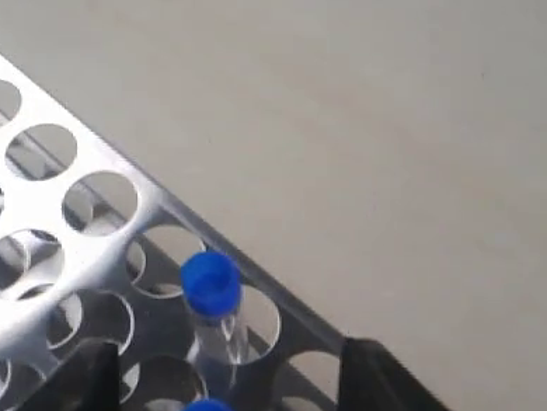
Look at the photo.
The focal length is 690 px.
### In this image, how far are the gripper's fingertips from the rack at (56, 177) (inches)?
Approximately 4 inches

